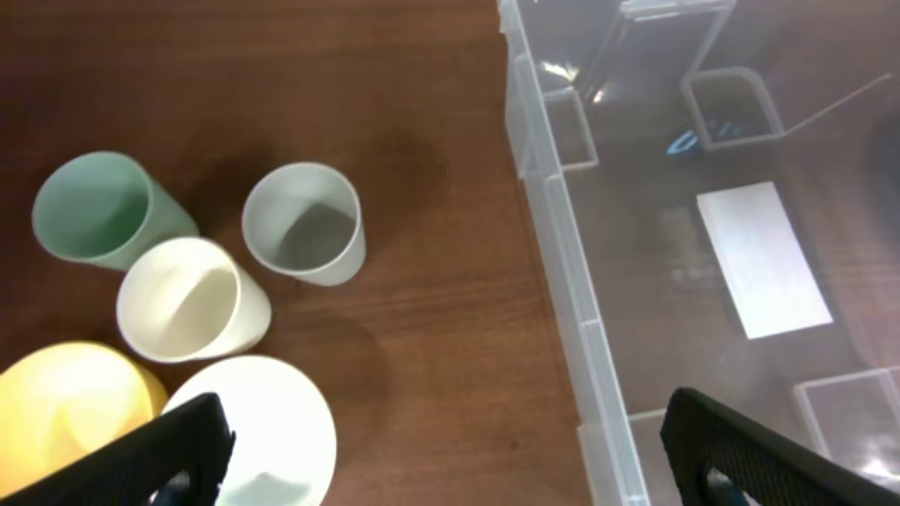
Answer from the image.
Report the 3D vector pointing from the gripper's fingertips to the green cup. Axes: x right, y down, z forward. Units: metres.
-0.264, -0.065, 0.250
